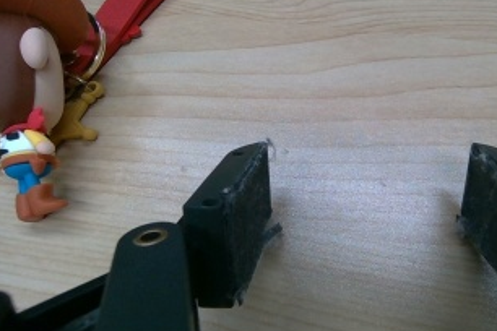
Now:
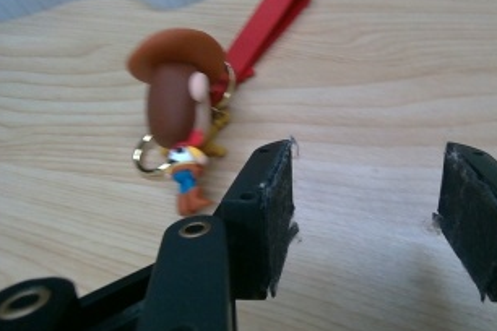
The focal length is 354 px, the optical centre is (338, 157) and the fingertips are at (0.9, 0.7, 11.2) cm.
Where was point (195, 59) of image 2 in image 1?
[35, 10]
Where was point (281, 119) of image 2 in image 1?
[173, 90]
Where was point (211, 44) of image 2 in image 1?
out of view
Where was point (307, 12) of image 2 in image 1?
out of view
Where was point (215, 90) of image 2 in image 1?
[82, 54]
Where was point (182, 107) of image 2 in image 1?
[12, 77]
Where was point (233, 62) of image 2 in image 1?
[109, 18]
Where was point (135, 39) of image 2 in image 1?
out of view
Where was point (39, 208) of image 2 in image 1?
out of view
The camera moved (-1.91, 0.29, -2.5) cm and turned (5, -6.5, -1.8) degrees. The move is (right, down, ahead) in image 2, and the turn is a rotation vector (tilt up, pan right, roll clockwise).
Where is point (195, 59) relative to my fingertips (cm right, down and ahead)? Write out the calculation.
Match in image 1: (35, 10)
Lens distortion: small
With the camera's turn undone = (35, 10) rotated by (-5, 6.5, 1.8) degrees = (110, 48)
Disparity in x = 110 − 195 = -85 px
Pixels from centre = 110 − 338 = -228 px
Depth = (focal length × move right − pixels from centre × move ahead) ÷ disparity = (354 × (-1.91) − (-228) × (-2.5)) ÷ (-85) = (-676.14 − 570) ÷ (-85) = -1246.14 ÷ (-85) = 14.7 cm
Right of the camera = (x − centre x) × depth ÷ focal length = (195 − 338) × 14.7 ÷ 354 = -5.9 cm
Down from the camera = (y − centre y) × depth ÷ focal length = (59 − 157) × 14.7 ÷ 354 = -4.1 cm
From the fingertips = (right, down, depth) − fingertips = (-5.9, -4.1, 14.7) − (0.9, 0.7, 11.2) = (-6.8, -4.8, 3.5) cm
Is that point where the fingertips would close? no
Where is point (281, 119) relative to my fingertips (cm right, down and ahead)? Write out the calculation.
Match in image 1: (173, 90)
Lens distortion: small
With the camera's turn undone = (173, 90) rotated by (-5, 6.5, 1.8) degrees = (223, 120)
Disparity in x = 223 − 281 = -58 px
Pixels from centre = 223 − 338 = -115 px
Depth = (focal length × move right − pixels from centre × move ahead) ÷ disparity = (354 × (-1.91) − (-115) × (-2.5)) ÷ (-58) = (-676.14 − 287.5) ÷ (-58) = -963.64 ÷ (-58) = 16.6 cm
Right of the camera = (x − centre x) × depth ÷ focal length = (281 − 338) × 16.6 ÷ 354 = -2.7 cm
Down from the camera = (y − centre y) × depth ÷ focal length = (119 − 157) × 16.6 ÷ 354 = -1.8 cm
From the fingertips = (right, down, depth) − fingertips = (-2.7, -1.8, 16.6) − (0.9, 0.7, 11.2) = (-3.6, -2.5, 5.4) cm
Is that point where the fingertips would close? no
